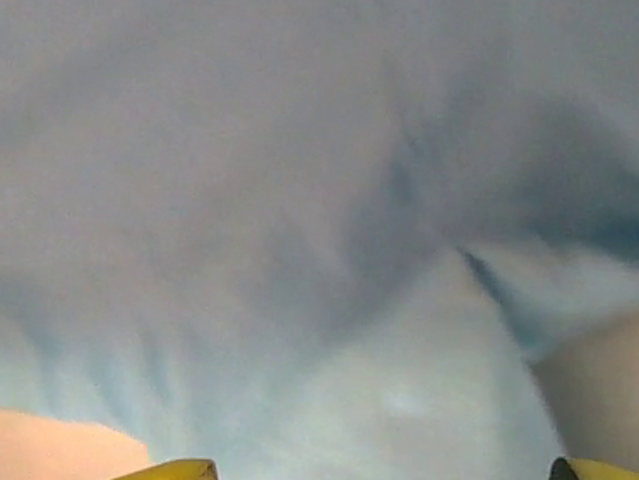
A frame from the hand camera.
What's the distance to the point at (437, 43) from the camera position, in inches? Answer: 7 inches
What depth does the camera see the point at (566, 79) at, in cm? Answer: 17 centimetres
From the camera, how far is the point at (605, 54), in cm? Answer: 16 centimetres
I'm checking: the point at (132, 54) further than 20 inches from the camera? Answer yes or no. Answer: No
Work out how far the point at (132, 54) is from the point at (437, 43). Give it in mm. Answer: 125 millimetres
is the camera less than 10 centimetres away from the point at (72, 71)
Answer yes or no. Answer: No
